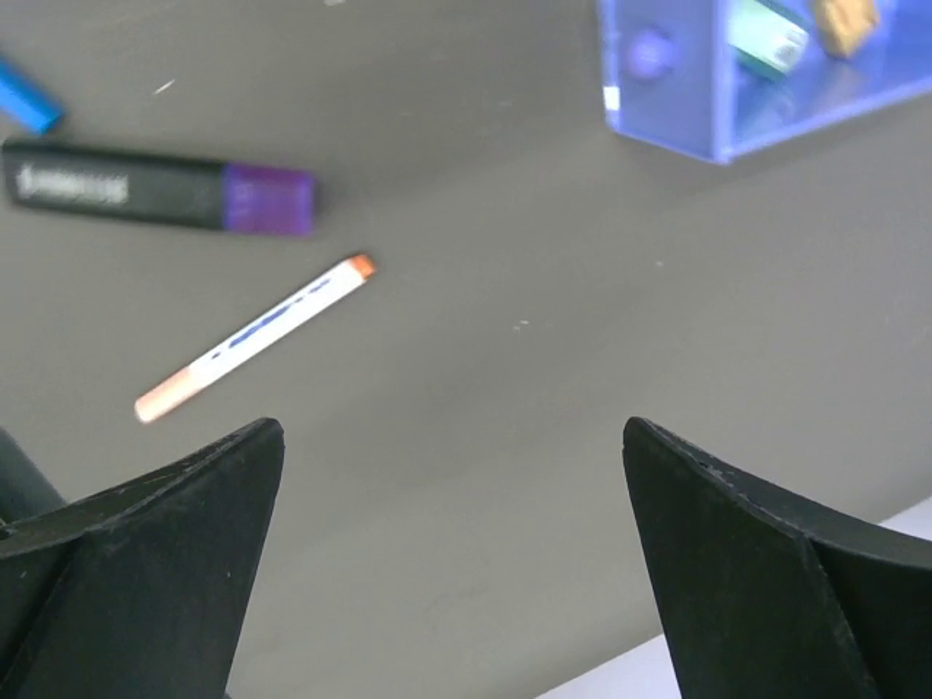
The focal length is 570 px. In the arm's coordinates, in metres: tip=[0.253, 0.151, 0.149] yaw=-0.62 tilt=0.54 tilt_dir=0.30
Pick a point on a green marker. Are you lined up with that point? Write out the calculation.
Green marker: pixel (768, 35)
Going straight down, the gripper lands at: (357, 282)
Error right in the image ~ 0.192 m
Error up in the image ~ 0.104 m
Image right, in the arm's axes = (cos(yaw), sin(yaw)) = (cos(-0.62), sin(-0.62)) = (0.814, -0.581)
Image up, in the arm's axes = (-sin(yaw), cos(yaw)) = (0.581, 0.814)
Move = error right * image right + error up * image up = 0.192 * (0.814, -0.581) + 0.104 * (0.581, 0.814) = (0.217, -0.027) m
Goal = tip + move = (0.253, 0.151) + (0.217, -0.027) = (0.470, 0.124) m
Distance to move = sqrt(0.217**2 + (-0.027)**2) = 0.219 m
Lined up (within 0.02 m)? 0.219 >= 0.02, so no
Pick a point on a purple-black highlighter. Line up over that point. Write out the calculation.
Purple-black highlighter: pixel (238, 197)
Going straight down, the gripper lands at: (357, 282)
Error right in the image ~ -0.044 m
Error up in the image ~ 0.041 m
Image right, in the arm's axes = (cos(yaw), sin(yaw)) = (cos(-0.62), sin(-0.62)) = (0.814, -0.581)
Image up, in the arm's axes = (-sin(yaw), cos(yaw)) = (0.581, 0.814)
Move = error right * image right + error up * image up = -0.044 * (0.814, -0.581) + 0.041 * (0.581, 0.814) = (-0.012, 0.059) m
Goal = tip + move = (0.253, 0.151) + (-0.012, 0.059) = (0.241, 0.210) m
Distance to move = sqrt((-0.012)**2 + 0.059**2) = 0.060 m
Lined up before the move (within 0.02 m)? 0.060 >= 0.02, so no
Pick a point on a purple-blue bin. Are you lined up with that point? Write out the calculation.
Purple-blue bin: pixel (680, 95)
Going straight down, the gripper lands at: (357, 282)
Error right in the image ~ 0.121 m
Error up in the image ~ 0.079 m
Image right, in the arm's axes = (cos(yaw), sin(yaw)) = (cos(-0.62), sin(-0.62)) = (0.814, -0.581)
Image up, in the arm's axes = (-sin(yaw), cos(yaw)) = (0.581, 0.814)
Move = error right * image right + error up * image up = 0.121 * (0.814, -0.581) + 0.079 * (0.581, 0.814) = (0.144, -0.006) m
Goal = tip + move = (0.253, 0.151) + (0.144, -0.006) = (0.397, 0.145) m
Distance to move = sqrt(0.144**2 + (-0.006)**2) = 0.144 m
Lined up (within 0.02 m)? 0.144 >= 0.02, so no
